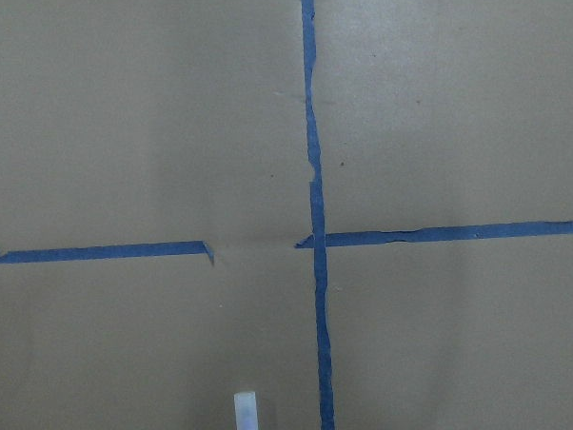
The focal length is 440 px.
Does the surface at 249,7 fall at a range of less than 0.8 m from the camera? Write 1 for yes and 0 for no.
1

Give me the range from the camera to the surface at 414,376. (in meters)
0.316 m

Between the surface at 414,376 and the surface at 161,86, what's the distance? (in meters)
0.299 m

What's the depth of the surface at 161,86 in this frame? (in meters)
0.363 m

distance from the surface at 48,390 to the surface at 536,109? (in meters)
0.433 m

